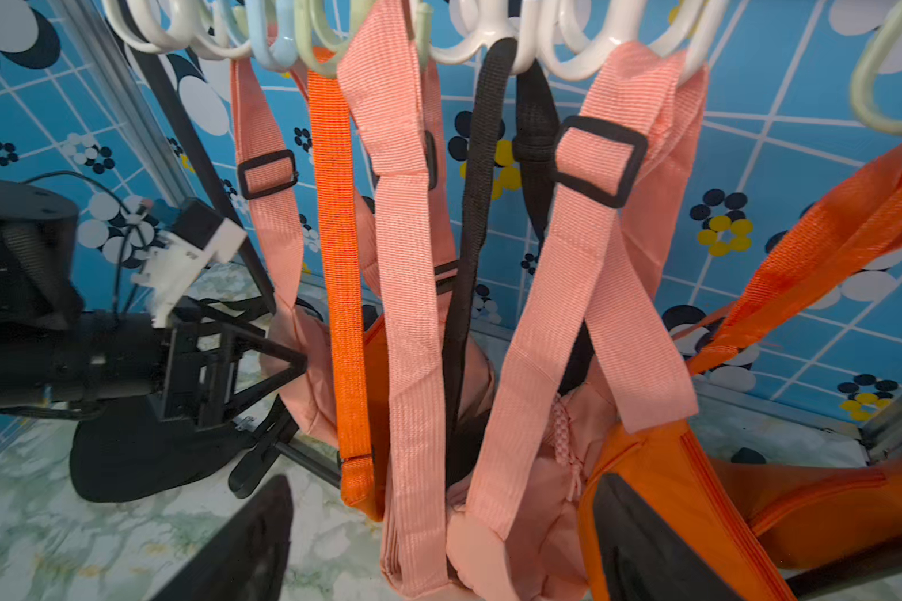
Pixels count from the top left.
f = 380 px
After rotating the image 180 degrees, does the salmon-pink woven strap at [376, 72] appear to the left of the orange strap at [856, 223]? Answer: no
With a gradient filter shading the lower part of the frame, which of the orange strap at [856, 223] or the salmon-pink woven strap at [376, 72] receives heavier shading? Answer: the orange strap
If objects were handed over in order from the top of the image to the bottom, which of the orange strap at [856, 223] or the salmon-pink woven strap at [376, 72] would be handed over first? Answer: the salmon-pink woven strap
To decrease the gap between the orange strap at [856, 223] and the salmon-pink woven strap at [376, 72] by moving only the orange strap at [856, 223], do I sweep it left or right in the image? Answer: left
